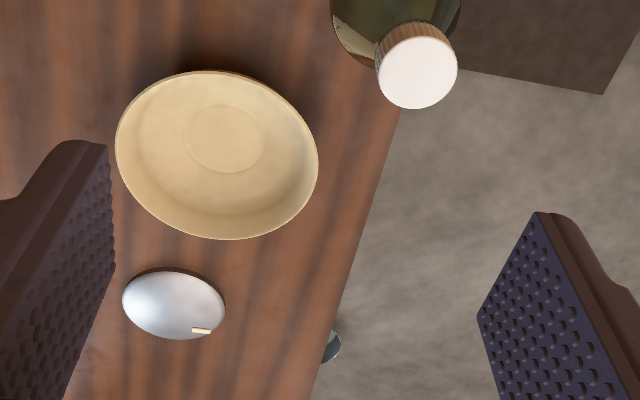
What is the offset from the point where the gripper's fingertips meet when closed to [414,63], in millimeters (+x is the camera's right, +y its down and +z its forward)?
(41, -67, 98)

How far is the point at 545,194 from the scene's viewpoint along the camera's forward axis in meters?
1.655

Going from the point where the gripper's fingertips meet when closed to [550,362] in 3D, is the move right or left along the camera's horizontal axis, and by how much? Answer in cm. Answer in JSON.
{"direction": "right", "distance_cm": 4.7}

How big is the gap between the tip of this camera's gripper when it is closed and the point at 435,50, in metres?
0.129

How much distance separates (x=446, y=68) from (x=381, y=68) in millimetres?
28

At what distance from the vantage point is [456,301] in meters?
1.946

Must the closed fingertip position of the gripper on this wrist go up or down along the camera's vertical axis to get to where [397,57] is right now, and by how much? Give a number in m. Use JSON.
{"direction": "up", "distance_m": 0.069}

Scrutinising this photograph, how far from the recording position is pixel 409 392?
7.512ft

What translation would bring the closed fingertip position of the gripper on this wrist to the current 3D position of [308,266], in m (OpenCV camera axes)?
(-0.012, 0.068, 0.506)

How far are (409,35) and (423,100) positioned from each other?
0.098 ft

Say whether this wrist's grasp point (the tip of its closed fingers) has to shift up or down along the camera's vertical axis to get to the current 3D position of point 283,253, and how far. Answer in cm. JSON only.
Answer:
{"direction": "down", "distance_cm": 5.1}

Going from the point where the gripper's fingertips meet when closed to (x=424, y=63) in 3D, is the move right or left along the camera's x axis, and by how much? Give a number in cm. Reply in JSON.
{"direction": "right", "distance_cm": 4.5}

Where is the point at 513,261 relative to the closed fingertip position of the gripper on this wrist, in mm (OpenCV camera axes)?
(48, 5, 0)

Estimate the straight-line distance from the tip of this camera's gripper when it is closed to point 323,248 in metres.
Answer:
0.490

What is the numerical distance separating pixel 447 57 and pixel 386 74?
0.026 meters

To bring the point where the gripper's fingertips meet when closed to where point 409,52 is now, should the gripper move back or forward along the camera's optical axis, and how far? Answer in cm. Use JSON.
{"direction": "forward", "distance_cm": 9.5}

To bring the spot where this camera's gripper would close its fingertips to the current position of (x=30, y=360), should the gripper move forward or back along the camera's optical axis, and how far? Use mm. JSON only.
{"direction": "back", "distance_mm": 45}

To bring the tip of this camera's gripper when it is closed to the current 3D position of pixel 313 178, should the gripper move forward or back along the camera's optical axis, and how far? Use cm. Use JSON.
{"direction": "forward", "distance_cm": 36.7}

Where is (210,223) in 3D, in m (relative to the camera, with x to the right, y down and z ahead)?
(-0.110, 0.024, 0.547)

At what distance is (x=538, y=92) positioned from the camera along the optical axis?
4.747 feet
